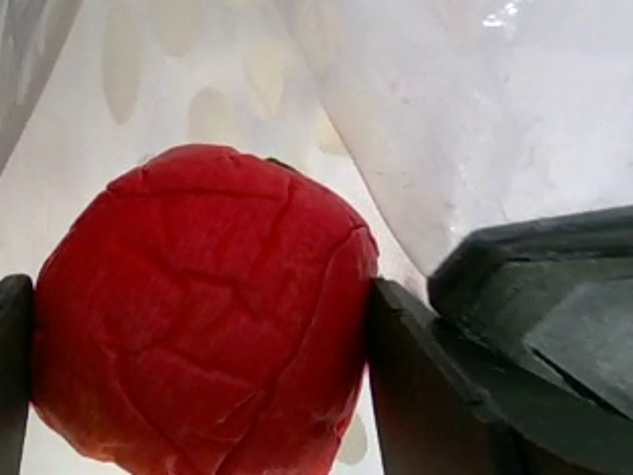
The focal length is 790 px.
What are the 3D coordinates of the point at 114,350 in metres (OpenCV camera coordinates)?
(-0.032, 0.018, 0.125)

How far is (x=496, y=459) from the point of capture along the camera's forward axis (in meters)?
0.086

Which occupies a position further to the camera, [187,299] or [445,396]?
[187,299]

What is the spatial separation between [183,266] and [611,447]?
72 millimetres

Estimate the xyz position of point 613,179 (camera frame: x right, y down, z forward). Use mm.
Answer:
(177, -35, 497)

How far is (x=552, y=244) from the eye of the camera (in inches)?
4.53

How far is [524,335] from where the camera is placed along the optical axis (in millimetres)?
118

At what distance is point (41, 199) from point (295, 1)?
14.1 centimetres

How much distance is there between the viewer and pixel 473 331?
4.62 inches

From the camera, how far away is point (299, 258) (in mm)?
132

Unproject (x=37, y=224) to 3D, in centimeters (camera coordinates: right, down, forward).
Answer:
(-10.9, -0.5, 30.1)

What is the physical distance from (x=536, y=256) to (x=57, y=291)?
0.076 metres

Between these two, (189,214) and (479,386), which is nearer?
(479,386)

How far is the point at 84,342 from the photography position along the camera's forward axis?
0.414 ft

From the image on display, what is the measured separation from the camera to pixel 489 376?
10.0 cm

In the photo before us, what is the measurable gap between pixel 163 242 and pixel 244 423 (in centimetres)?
3.2

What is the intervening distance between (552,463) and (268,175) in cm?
8.2

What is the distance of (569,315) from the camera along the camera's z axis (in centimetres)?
11.7

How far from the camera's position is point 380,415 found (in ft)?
0.456
